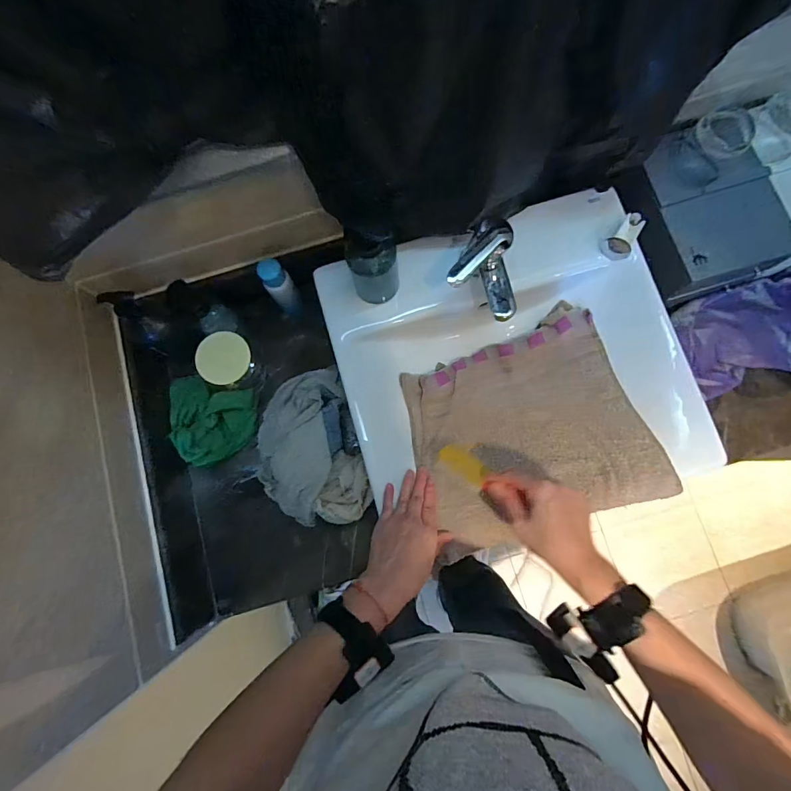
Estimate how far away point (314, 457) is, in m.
0.627
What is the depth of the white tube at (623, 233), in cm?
60.5
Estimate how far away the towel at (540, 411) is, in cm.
61.1
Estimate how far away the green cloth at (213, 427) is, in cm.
70.4
